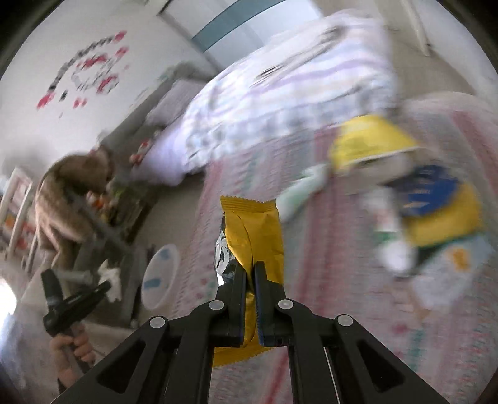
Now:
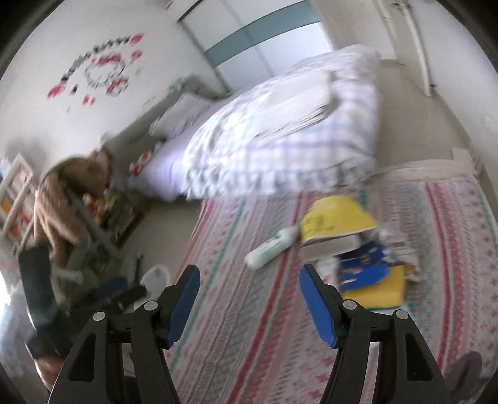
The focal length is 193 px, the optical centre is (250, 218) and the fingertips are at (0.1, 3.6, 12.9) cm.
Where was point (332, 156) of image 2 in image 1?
[353, 77]
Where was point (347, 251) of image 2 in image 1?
[396, 177]
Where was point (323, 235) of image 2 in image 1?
[366, 157]
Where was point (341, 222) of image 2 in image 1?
[383, 141]
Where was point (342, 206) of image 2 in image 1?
[378, 125]
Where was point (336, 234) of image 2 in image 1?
[381, 154]
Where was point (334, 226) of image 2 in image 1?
[375, 146]
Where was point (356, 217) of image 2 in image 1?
[397, 137]
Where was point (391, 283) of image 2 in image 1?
[463, 203]
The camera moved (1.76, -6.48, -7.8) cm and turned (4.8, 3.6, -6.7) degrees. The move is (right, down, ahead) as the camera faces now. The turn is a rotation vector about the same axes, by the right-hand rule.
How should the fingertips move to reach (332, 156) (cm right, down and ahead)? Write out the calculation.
In image 1: (353, 77)
Lens distortion: too large to triangulate
Depth ≈ 29.9 cm
Right of the camera ≈ 14.1 cm
Down from the camera ≈ -10.8 cm
From the fingertips = (right, down, depth) - fingertips = (14.1, -10.8, 29.9) - (0.1, 3.6, 12.9) = (14.0, -14.4, 17.0) cm
Between the fingers? no
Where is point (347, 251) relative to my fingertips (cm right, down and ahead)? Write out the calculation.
In image 1: (396, 177)
Lens distortion: too large to triangulate
Depth ≈ 26.5 cm
Right of the camera ≈ 14.8 cm
Down from the camera ≈ 5.0 cm
From the fingertips = (right, down, depth) - fingertips = (14.8, 5.0, 26.5) - (0.1, 3.6, 12.9) = (14.7, 1.4, 13.6) cm
Between the fingers? no
